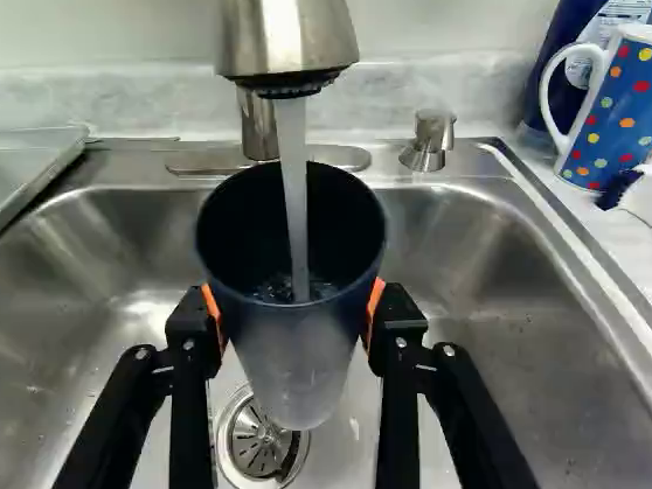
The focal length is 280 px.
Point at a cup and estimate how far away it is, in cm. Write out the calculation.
Position in the image: (610, 138)
Edges: (597, 46), (597, 189)
Apparent span = 189 − 46 = 143 px
Actual span ≈ 13.9 cm
Distance from the camera = focal length × actual span ÷ apparent span = 280 × 13.9 ÷ 143 = 27.2 cm
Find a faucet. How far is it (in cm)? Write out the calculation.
Position in the image: (423, 155)
Edges: (415, 135), (451, 148)
Apparent span = √((451 − 415)² + (148 − 135)²) = 38 px
Actual span ≈ 4.1 cm
Distance from the camera = focal length × actual span ÷ apparent span = 280 × 4.1 ÷ 38 = 30.2 cm
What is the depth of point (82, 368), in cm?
36.4
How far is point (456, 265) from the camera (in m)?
0.344
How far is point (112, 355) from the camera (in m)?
0.385
